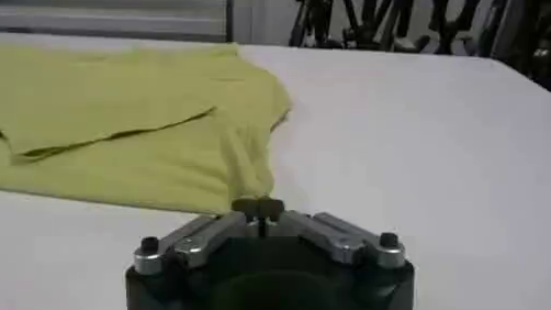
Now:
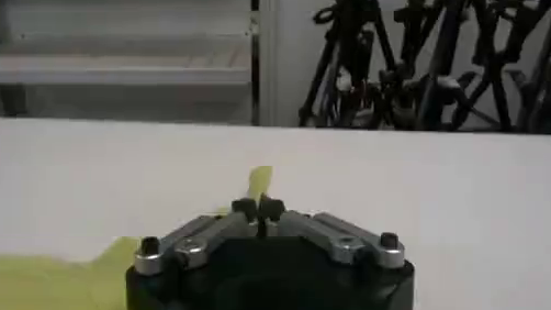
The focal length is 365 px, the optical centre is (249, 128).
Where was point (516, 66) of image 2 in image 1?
[469, 33]
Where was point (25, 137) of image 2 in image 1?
[43, 44]
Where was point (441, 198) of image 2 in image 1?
[318, 77]
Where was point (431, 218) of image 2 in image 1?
[305, 84]
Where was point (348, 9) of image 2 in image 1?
out of view
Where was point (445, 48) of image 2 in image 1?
[400, 12]
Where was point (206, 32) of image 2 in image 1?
out of view
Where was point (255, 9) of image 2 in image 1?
out of view
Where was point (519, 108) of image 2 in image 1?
hidden
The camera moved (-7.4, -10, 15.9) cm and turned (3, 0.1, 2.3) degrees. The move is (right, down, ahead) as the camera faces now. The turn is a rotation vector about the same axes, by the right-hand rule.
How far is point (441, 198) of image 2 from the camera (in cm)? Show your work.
In image 1: (318, 77)
Lens distortion: small
With the camera's turn undone = (318, 77) rotated by (-3, -0.1, -2.3) degrees = (315, 94)
Shift in x = 315 - 441 = -126 px
Pixels from centre = 315 - 249 = 66 px
Depth = (focal length · move right - pixels from centre · move ahead) / shift = (365 · (-7.4) - 66 · 15.9) / (-126) = (-2701 - 1049.4) / (-126) = -3750.4 / (-126) = 29.8 cm
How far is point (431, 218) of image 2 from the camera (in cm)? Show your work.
In image 1: (305, 84)
Lens distortion: small
With the camera's turn undone = (305, 84) rotated by (-3, -0.1, -2.3) degrees = (303, 101)
Shift in x = 303 - 431 = -128 px
Pixels from centre = 303 - 249 = 54 px
Depth = (focal length · move right - pixels from centre · move ahead) / shift = (365 · (-7.4) - 54 · 15.9) / (-128) = (-2701 - 858.6) / (-128) = -3559.6 / (-128) = 27.8 cm
